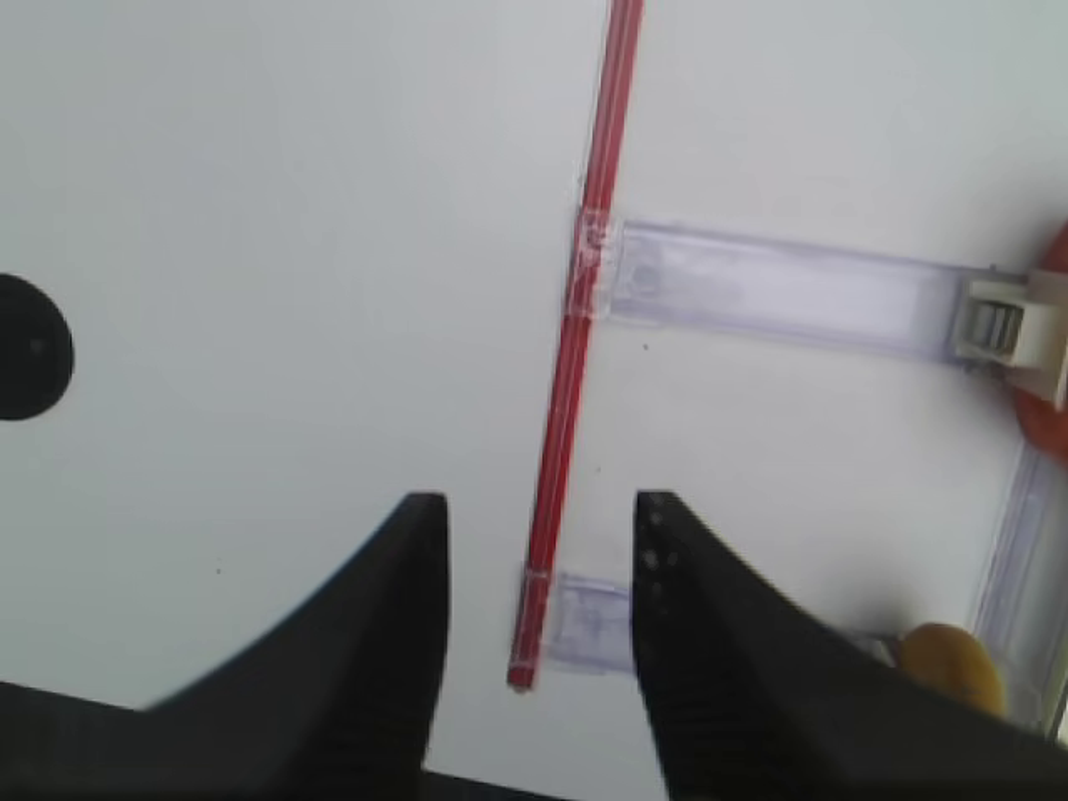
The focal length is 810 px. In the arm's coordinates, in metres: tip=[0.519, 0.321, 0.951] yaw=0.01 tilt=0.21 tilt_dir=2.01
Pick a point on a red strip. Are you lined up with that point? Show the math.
Red strip: at (569, 418)
Where the gripper would land: (577, 347)
Gap right in the picture ≈ -0.002 m
Gap up in the picture ≈ -0.027 m
Picture right, in the arm's axes = (cos(yaw), sin(yaw)) = (cos(0.01), sin(0.01)) = (1.000, 0.010)
Picture up, in the arm's axes = (-sin(yaw), cos(yaw)) = (-0.010, 1.000)
Move = gap right × picture right + gap up × picture up = -0.002 × (1.000, 0.010) + (-0.027) × (-0.010, 1.000) = (-0.002, -0.027) m
New position = tip + move = (0.519, 0.321) + (-0.002, -0.027) = (0.517, 0.294) m
Length of the move = √((-0.002)² + (-0.027)²) = 0.027 m
Lined up (within 0.02 m)? 0.027 ≥ 0.02, so no
